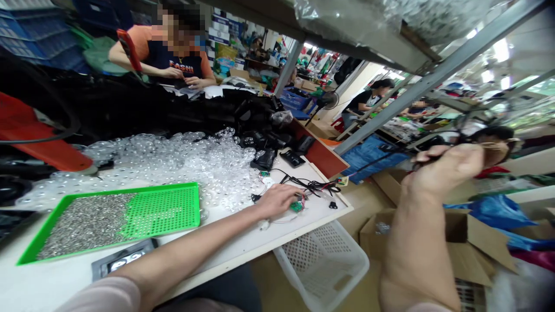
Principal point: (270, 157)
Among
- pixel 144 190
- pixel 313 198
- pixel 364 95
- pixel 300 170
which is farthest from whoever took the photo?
pixel 364 95

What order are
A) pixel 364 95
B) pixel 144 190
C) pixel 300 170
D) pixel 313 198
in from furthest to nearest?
pixel 364 95 → pixel 300 170 → pixel 313 198 → pixel 144 190

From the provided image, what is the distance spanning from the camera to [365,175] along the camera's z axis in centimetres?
168.8

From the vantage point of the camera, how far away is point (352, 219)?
1488mm

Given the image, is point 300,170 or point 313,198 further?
point 300,170

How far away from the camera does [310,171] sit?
619 millimetres

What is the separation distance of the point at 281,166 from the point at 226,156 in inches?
9.38

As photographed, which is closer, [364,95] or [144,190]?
[144,190]

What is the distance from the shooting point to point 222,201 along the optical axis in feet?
1.309

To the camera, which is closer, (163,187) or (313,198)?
(163,187)

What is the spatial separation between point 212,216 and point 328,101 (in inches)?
81.28

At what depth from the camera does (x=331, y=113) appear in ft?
10.740

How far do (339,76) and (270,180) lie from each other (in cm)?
289.8

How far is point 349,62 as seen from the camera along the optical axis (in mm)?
2234

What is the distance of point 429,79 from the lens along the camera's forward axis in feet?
1.140

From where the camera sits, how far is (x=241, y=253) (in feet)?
1.074

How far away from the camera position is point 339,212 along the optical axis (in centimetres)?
48.4

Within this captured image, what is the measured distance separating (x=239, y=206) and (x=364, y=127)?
55.1 cm

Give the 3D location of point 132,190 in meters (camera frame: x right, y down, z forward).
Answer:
(-0.370, 0.118, 0.371)

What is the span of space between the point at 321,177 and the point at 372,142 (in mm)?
1580

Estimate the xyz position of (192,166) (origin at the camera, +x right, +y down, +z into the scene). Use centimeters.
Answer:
(-23.7, 3.5, 42.2)

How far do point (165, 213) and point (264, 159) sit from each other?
352 millimetres

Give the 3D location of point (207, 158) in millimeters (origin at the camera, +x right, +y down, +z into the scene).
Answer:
(-202, 1, 445)
